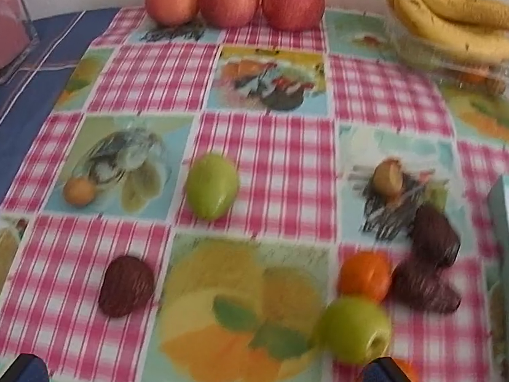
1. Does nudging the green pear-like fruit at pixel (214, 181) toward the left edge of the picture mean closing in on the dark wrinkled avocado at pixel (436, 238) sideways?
No
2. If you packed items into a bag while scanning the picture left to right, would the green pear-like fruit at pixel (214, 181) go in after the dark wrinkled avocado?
No
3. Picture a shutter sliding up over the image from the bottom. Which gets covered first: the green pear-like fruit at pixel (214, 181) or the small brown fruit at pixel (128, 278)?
The small brown fruit
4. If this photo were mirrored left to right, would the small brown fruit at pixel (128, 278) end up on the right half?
Yes
